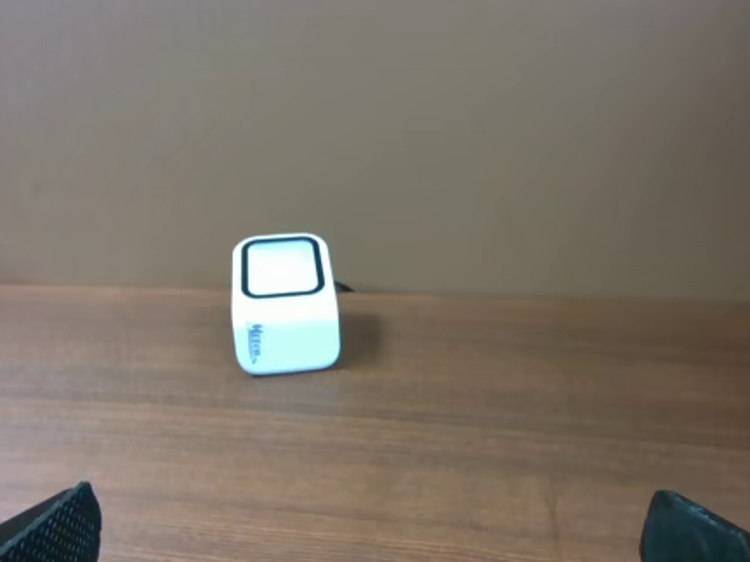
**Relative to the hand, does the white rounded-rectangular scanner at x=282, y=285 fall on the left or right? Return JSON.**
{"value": "left"}

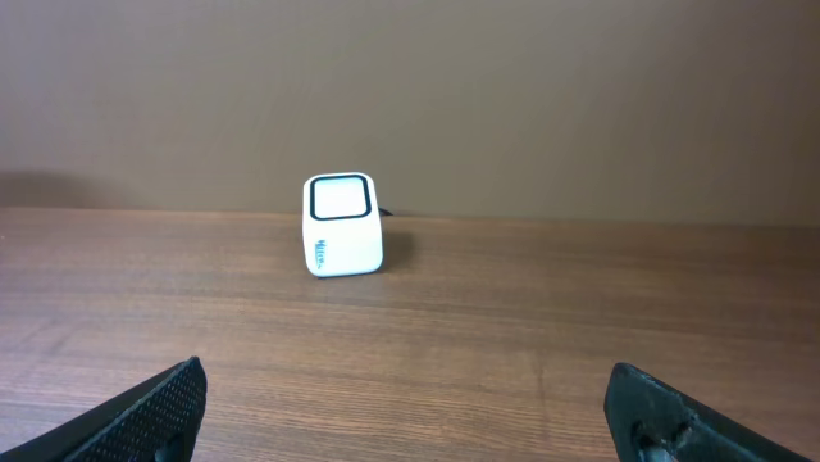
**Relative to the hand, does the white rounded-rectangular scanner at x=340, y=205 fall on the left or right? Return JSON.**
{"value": "left"}

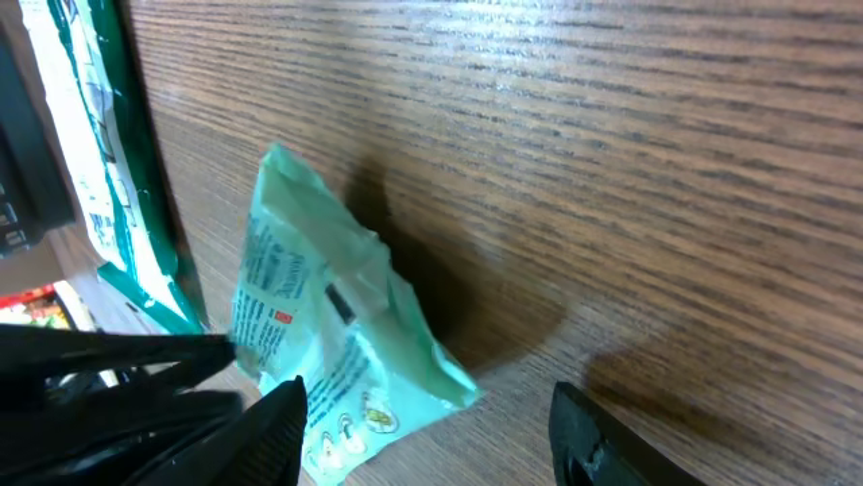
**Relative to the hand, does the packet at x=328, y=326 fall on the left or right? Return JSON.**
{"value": "left"}

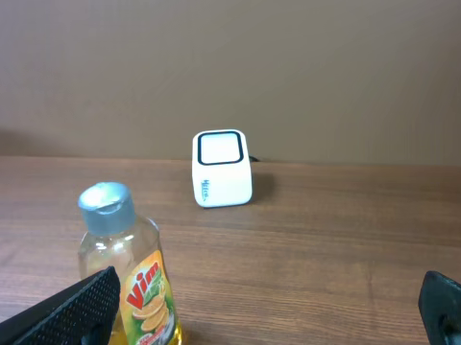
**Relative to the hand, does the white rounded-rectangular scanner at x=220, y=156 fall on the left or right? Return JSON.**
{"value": "left"}

